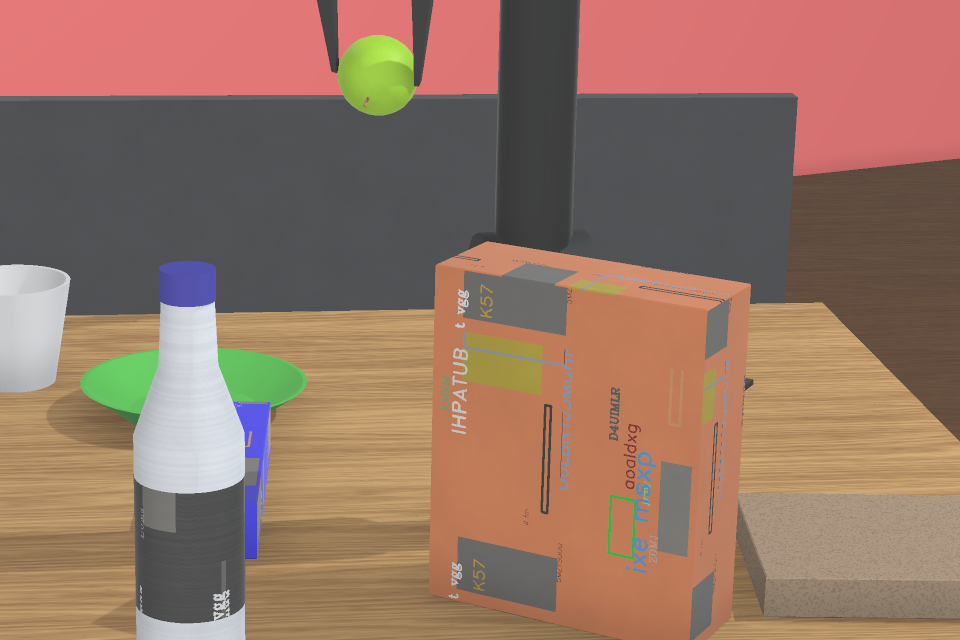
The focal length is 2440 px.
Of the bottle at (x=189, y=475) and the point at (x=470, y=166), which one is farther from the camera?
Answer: The point at (x=470, y=166)
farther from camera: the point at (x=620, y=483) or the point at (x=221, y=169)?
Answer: The point at (x=221, y=169)
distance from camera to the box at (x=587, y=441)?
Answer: Roughly 139 cm
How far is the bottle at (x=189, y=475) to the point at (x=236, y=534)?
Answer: Roughly 5 cm
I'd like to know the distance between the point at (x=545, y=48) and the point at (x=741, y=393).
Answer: Roughly 24 cm
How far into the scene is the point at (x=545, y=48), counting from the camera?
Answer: Roughly 146 cm
